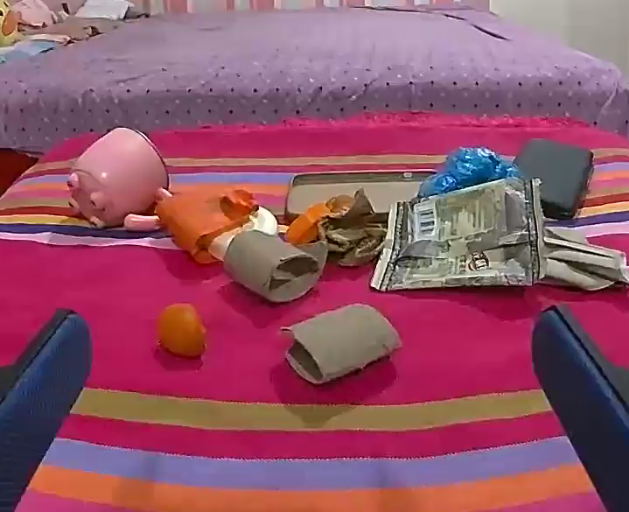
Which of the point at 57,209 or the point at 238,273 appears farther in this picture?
the point at 57,209

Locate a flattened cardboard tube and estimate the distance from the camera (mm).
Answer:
(341, 341), 290 mm

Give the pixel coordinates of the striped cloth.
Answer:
(309, 446)

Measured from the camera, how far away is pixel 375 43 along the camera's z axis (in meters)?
1.436

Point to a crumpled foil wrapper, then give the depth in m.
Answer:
(462, 245), 0.380 m

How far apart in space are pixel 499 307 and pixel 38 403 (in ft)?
1.010

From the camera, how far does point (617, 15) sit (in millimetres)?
2212

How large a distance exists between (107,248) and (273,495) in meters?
0.266

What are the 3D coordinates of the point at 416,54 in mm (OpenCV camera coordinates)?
(255, -489, 1249)

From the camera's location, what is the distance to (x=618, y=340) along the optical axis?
0.991 feet

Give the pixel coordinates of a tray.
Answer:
[352, 188]

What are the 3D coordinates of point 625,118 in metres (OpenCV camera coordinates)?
(0.748, -0.299, 1.109)

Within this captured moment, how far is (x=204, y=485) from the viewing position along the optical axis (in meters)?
0.237

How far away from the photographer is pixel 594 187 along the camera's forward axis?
19.30 inches

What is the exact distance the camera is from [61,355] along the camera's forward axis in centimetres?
10.0

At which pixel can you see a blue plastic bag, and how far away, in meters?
[471,166], 0.436 meters

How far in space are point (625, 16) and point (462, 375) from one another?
2725 mm

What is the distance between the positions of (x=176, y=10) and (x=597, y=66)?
251.1cm

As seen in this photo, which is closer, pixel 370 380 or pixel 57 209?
pixel 370 380

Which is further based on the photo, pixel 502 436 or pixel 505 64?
pixel 505 64

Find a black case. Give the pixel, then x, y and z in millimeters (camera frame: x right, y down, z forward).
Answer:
(554, 175), at (234, -72, 487)

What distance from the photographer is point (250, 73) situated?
118.2 cm

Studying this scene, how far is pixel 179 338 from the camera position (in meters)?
0.305
